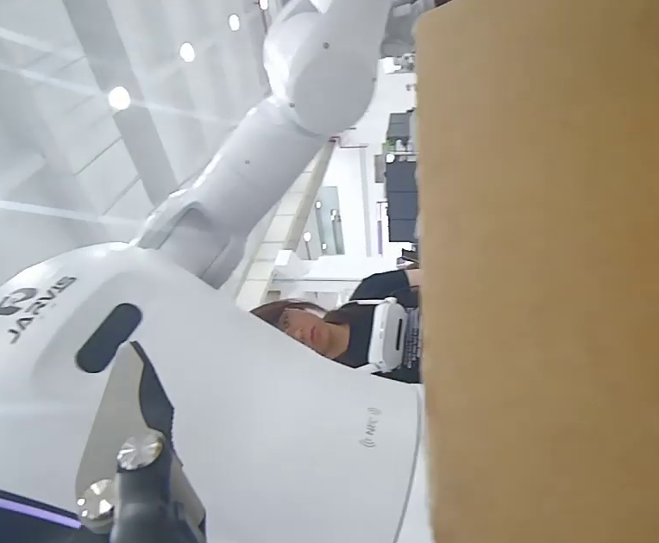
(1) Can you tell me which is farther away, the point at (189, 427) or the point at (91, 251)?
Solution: the point at (91, 251)
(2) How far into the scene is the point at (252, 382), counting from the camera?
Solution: 348 millimeters
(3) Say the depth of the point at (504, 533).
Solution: 58 millimeters
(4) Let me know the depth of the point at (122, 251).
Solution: 410 millimeters
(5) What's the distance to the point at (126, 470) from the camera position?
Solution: 78 millimeters
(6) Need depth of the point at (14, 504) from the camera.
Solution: 270 millimeters
